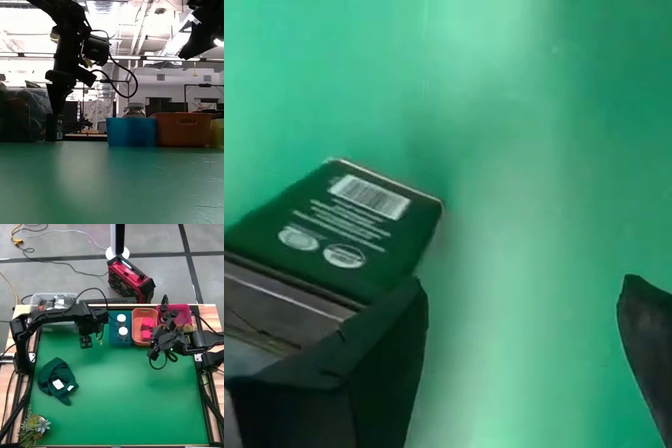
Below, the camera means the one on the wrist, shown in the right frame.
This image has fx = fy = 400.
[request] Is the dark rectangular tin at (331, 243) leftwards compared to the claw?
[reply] yes
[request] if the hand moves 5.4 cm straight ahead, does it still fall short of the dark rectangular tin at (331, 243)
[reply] no
